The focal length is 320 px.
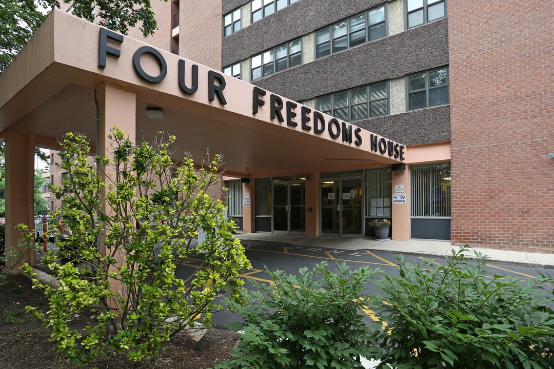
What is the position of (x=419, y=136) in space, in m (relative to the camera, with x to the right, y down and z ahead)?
(5.30, -1.80, 12.07)

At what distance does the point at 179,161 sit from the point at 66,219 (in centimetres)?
1024

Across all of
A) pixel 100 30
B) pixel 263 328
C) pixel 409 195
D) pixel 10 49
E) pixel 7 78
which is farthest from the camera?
pixel 409 195

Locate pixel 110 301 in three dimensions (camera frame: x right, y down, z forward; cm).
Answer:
(-195, 137, 379)

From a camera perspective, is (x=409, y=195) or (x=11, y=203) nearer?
(x=11, y=203)

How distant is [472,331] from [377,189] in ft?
39.7

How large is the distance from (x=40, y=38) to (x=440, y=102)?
1180 centimetres

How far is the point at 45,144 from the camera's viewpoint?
8656 mm

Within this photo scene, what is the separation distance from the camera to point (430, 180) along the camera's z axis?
12.1 meters

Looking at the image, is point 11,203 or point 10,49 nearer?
point 11,203

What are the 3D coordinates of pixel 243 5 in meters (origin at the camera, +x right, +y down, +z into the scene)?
(-1.86, -9.94, 17.98)

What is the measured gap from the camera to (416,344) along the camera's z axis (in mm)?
2035

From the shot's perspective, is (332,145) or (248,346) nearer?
(248,346)

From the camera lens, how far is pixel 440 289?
2.21m

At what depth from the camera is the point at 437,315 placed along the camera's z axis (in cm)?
196

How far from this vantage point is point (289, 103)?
6.93m

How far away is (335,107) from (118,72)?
11.2 m

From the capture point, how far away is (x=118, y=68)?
4238 millimetres

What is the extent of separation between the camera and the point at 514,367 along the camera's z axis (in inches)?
70.3

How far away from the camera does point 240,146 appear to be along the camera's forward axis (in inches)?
385

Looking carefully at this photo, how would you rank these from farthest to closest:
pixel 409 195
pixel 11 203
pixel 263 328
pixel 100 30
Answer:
pixel 409 195 → pixel 11 203 → pixel 100 30 → pixel 263 328

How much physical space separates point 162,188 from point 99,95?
2.42m

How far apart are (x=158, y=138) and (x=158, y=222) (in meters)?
6.86
